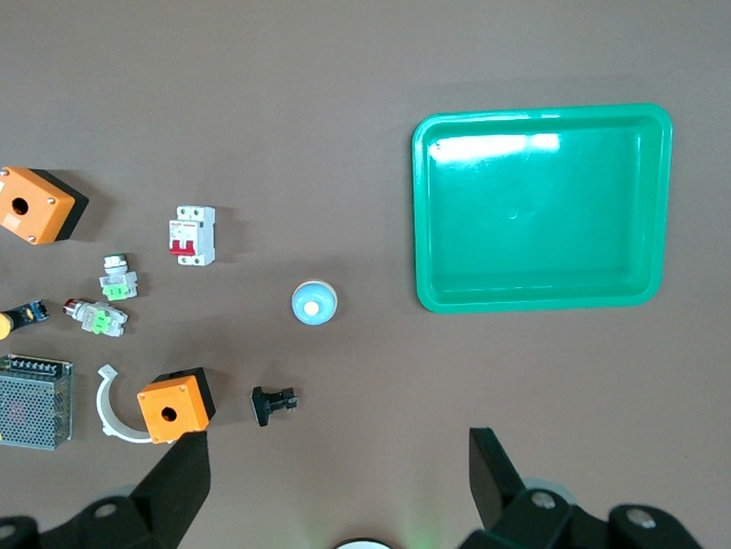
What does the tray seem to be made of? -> Shiny plastic
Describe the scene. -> An empty green tray sits on the right of a plain grey-brown surface. Various parts are scattered on the left and in the middle, including two orange and black blocks, a white breaker, a perforated metal box and a curved white piece. Two dark gripper fingers reach in from the bottom edge.
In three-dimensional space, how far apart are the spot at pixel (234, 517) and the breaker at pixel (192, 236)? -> 46.7 centimetres
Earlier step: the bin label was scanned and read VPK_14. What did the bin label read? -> VPK_14
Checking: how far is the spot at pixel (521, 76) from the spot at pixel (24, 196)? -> 65.8 centimetres
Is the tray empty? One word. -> Yes
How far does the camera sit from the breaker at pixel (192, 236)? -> 56.2 centimetres
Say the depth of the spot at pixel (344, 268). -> 63.1 centimetres
